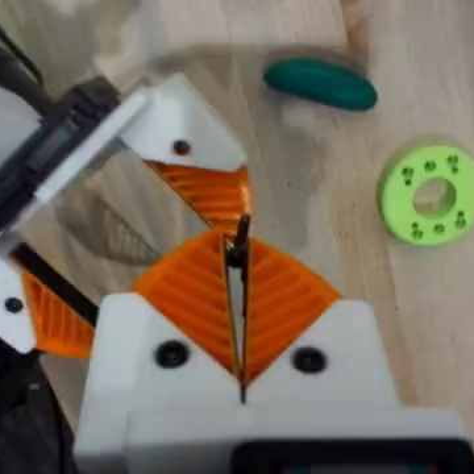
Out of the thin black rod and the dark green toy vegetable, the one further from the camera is the dark green toy vegetable.
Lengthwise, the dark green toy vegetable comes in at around 91mm.
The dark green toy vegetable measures 31mm across.
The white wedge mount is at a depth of 230mm.
